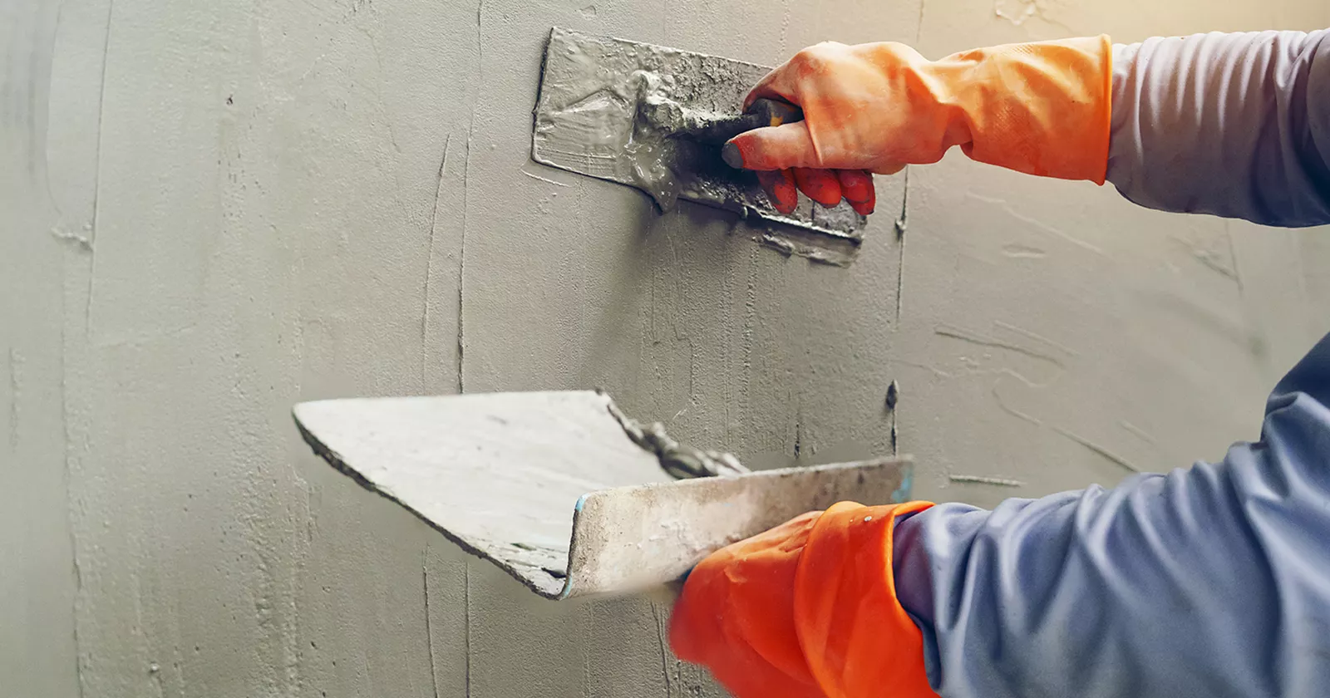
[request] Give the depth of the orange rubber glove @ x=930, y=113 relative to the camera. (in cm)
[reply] about 63.5 centimeters
